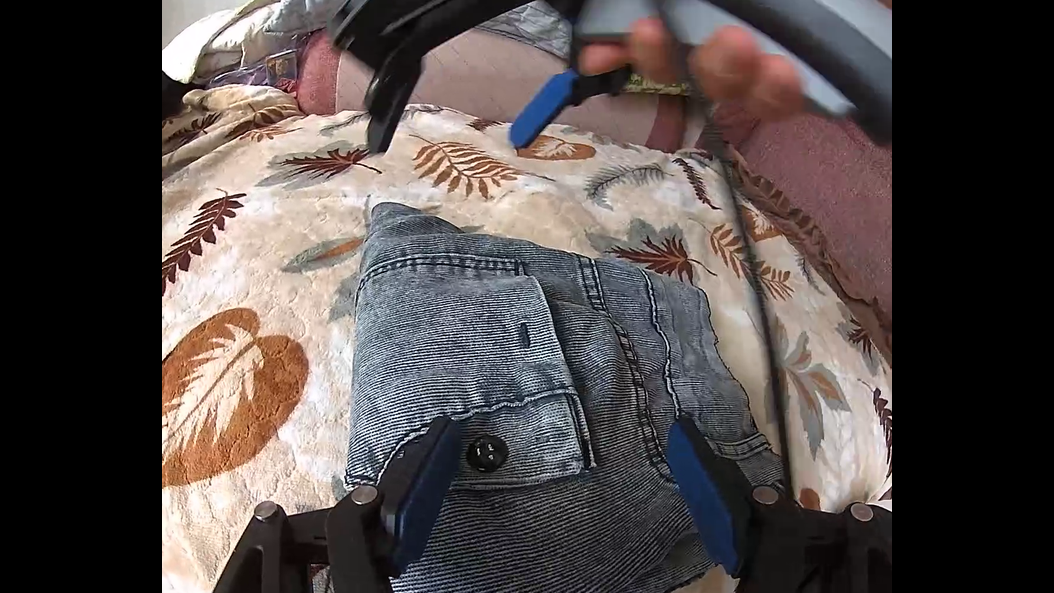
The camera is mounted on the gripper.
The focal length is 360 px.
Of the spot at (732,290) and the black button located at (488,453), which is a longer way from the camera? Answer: the spot at (732,290)
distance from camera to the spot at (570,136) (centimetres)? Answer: I'd say 59.4 cm.
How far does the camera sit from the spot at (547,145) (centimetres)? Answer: Looks like 52.0 cm.
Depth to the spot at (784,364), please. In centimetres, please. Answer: It's 26.8 cm away.
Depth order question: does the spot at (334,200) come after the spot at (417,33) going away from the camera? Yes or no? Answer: yes
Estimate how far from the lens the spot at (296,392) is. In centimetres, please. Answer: Around 16.3 cm.
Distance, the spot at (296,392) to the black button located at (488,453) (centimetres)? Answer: That's roughly 12.1 cm.
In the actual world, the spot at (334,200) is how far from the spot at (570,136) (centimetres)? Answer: I'd say 43.4 cm.
